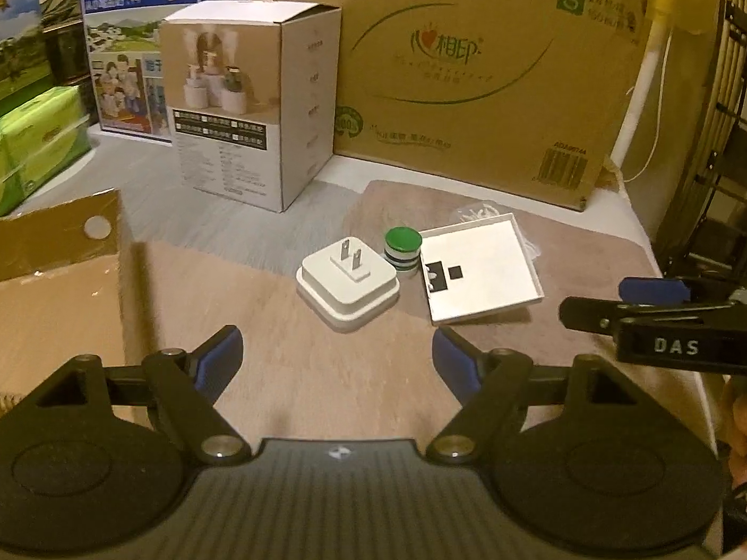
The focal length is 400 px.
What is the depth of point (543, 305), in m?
0.304
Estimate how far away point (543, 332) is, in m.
0.282
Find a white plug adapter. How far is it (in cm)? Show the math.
Position in the image: (348, 284)
Opposite edges: (318, 251), (378, 313)
Apparent size = √((378 − 318)² + (313 − 251)²) = 86 px
Physical size ≈ 6.4 cm
Depth = focal length × physical size / apparent size = 400 × 6.4 / 86 = 29.8 cm
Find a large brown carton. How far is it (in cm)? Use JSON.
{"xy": [489, 63], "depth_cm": 35.1}
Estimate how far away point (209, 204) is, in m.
0.381
